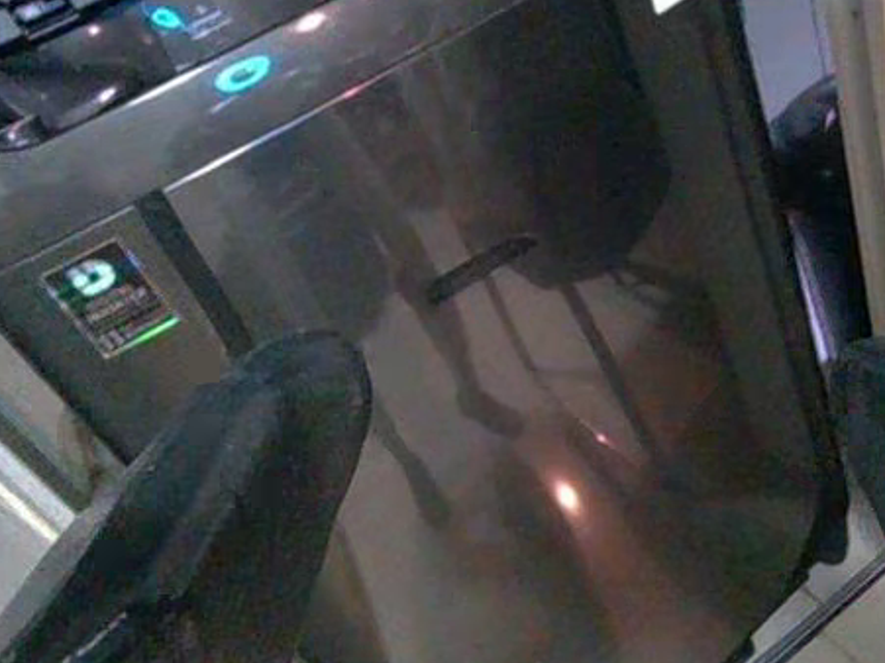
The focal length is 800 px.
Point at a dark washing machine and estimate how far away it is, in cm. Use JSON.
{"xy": [401, 87], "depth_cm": 47.9}
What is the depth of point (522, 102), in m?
0.53
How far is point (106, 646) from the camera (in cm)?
5.6
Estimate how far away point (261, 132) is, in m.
0.45
